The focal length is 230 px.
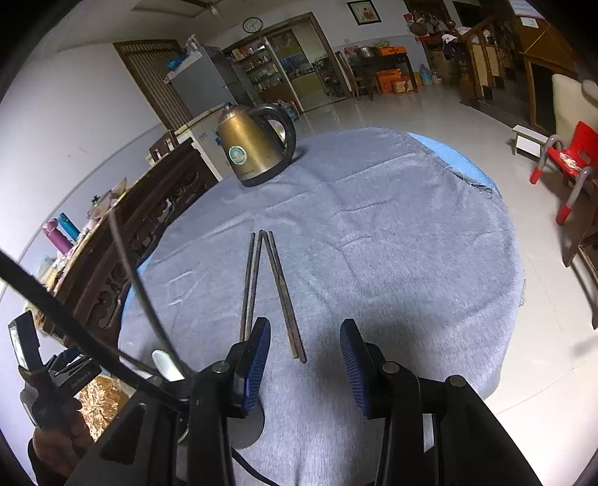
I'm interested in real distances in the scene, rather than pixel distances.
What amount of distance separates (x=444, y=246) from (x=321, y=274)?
0.532 ft

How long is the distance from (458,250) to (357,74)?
4.43 meters

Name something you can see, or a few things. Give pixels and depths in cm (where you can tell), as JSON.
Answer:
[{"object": "kettle", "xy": [254, 146], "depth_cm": 50.5}, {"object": "round wall clock", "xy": [252, 24]}, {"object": "chopsticks", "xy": [281, 289], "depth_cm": 30.5}, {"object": "glossy light tiled floor", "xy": [429, 111], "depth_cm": 194.2}, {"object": "table", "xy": [392, 261], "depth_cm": 26.3}]

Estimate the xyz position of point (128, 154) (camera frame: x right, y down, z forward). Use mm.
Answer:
(-1567, -980, 1431)

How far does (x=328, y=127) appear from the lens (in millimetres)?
2578

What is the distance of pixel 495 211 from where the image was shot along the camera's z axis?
0.747 feet

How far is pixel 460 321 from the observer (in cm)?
18.3

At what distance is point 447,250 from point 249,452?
0.32 metres

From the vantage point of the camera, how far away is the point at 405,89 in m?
2.76

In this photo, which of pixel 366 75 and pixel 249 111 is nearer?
pixel 249 111

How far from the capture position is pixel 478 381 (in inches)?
5.50

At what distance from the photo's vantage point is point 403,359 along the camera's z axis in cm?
18.8

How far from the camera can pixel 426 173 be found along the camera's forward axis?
0.34 metres

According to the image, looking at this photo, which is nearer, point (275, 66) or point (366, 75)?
point (366, 75)

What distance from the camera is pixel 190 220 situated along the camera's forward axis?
2.078 feet

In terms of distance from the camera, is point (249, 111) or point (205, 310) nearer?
point (205, 310)

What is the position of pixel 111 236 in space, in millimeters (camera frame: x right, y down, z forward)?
(-555, -79, 492)

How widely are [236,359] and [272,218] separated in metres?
0.37
